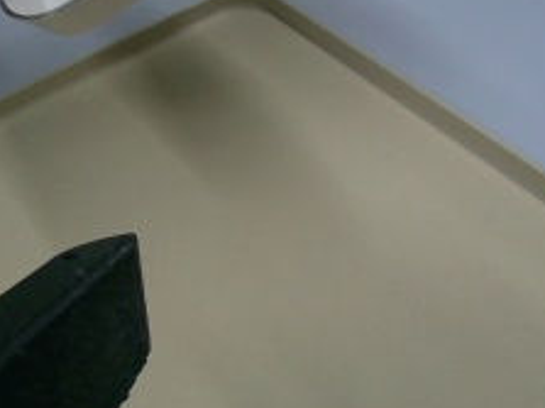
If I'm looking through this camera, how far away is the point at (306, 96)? Roughly 31.9 cm from the viewpoint.
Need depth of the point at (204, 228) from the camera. 27.1 cm.
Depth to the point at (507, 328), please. About 20.9 cm from the camera.
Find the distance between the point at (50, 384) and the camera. The point at (50, 384) sits about 7.0 cm away.
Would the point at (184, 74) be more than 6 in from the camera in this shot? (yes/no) yes
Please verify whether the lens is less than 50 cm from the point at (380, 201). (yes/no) yes
